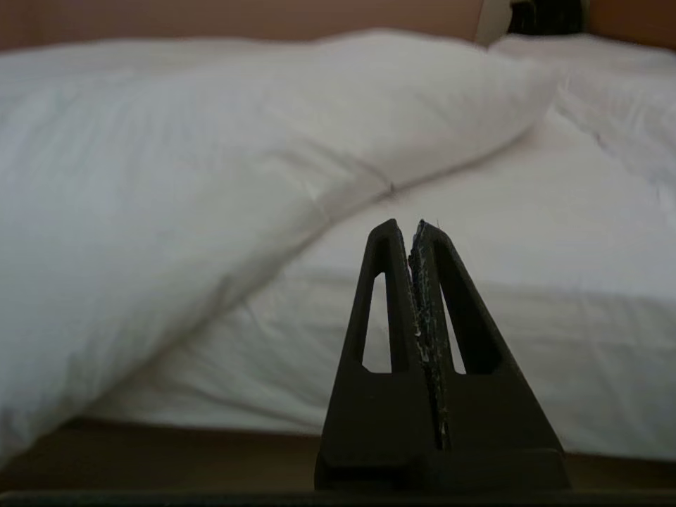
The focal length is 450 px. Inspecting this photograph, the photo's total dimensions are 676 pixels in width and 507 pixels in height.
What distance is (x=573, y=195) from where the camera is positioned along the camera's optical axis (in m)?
0.603

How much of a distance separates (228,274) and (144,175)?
14.1 centimetres

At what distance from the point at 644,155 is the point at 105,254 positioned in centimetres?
74.3

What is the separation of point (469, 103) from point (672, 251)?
0.307 m

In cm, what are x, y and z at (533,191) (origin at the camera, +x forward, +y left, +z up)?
(61.8, -27.4, 8.7)

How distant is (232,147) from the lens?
501mm

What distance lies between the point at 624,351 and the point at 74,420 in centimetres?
68.0

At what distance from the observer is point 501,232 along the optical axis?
52.9 cm

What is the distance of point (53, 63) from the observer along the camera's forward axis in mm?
1315

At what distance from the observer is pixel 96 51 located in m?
1.559

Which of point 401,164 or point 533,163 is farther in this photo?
point 533,163

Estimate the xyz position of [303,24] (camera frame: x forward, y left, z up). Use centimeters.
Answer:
(257.2, 18.5, 127.7)

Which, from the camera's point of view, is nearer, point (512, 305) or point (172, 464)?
point (512, 305)

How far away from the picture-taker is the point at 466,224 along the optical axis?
0.539 meters

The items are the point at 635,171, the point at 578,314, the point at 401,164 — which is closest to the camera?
the point at 578,314

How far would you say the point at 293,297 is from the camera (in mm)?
502

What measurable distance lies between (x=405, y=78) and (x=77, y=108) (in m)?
0.407

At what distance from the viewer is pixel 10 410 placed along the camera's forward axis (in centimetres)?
49.1

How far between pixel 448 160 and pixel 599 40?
1.386 m

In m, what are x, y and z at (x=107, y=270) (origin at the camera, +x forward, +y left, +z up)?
(0.471, 0.225, -0.016)

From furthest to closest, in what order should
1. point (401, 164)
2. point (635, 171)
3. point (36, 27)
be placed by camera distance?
point (36, 27) → point (635, 171) → point (401, 164)

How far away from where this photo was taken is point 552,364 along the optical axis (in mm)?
486

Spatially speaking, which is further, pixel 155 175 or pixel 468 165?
pixel 468 165
